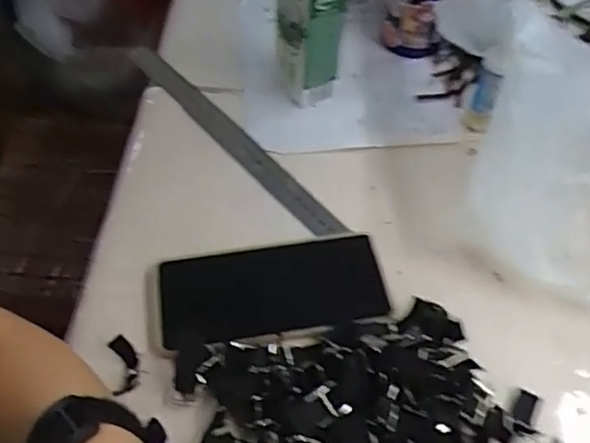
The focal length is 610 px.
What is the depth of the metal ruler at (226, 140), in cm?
53.6
